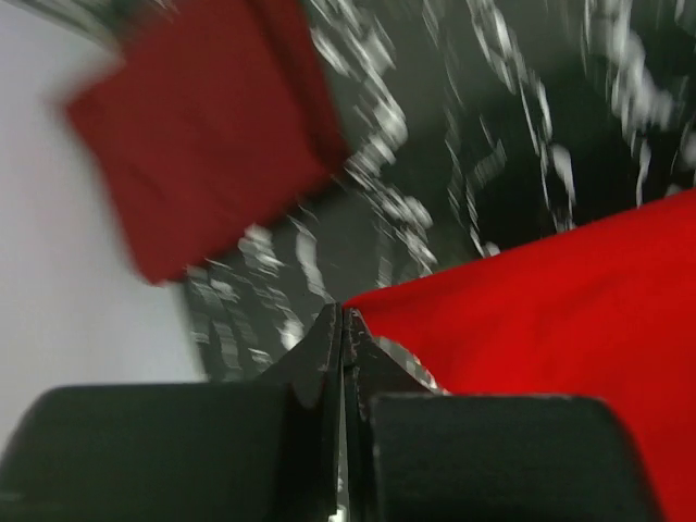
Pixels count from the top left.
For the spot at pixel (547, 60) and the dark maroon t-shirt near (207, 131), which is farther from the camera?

the dark maroon t-shirt near (207, 131)

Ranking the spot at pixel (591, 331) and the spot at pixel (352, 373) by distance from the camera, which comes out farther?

the spot at pixel (591, 331)

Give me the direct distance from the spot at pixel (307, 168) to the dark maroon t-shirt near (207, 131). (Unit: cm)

10 centimeters

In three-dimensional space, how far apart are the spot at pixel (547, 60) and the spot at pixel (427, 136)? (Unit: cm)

9 centimeters

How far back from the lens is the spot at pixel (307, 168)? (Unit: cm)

29 centimeters

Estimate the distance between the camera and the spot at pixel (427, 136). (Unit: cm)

30 centimeters

